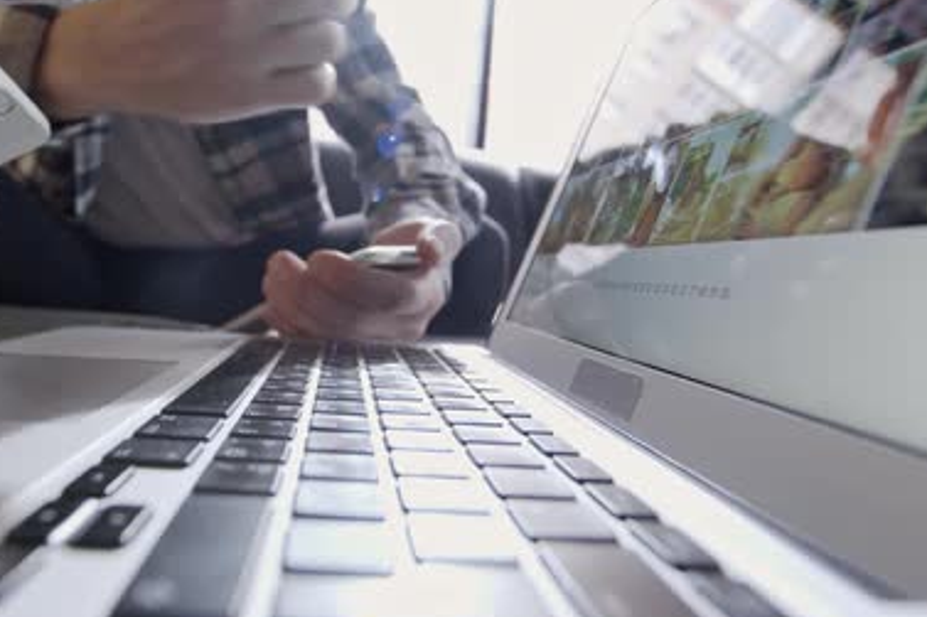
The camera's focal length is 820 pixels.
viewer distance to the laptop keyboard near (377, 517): 108 millimeters.
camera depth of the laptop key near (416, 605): 89 millimeters.
